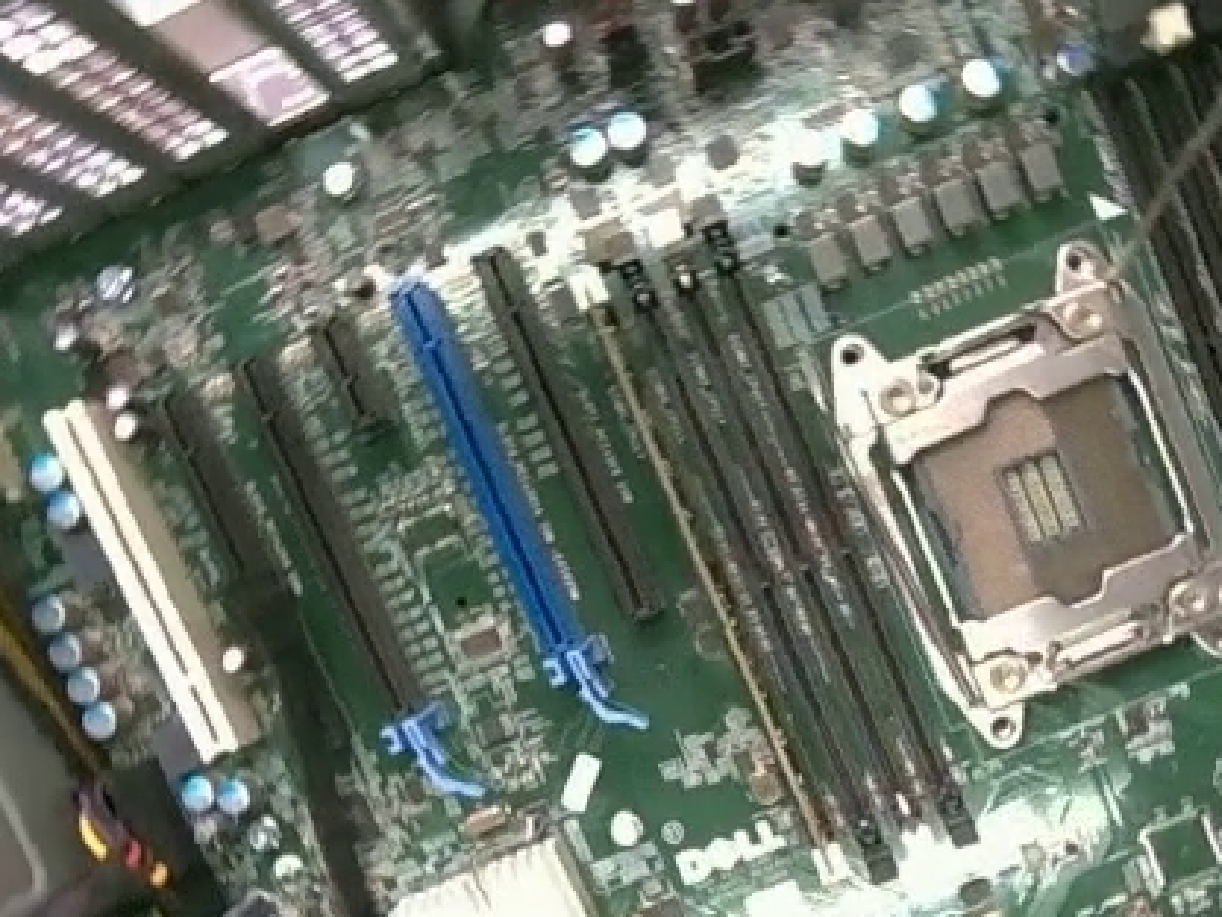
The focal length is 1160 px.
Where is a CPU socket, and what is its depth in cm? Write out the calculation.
Pixel: (1029, 468)
Edges: (974, 331), (1111, 665)
Size in pixels = sqrt((1111 - 974)**2 + (665 - 331)**2) = 361 px
True size ~ 8.4 cm
Depth = focal length * true size / size in pixels = 1160 * 8.4 / 361 = 27.0 cm
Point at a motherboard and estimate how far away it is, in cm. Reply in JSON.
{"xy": [800, 448], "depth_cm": 26.5}
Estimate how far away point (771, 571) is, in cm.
27.1
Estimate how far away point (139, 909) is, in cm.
23.3
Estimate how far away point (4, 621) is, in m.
0.266
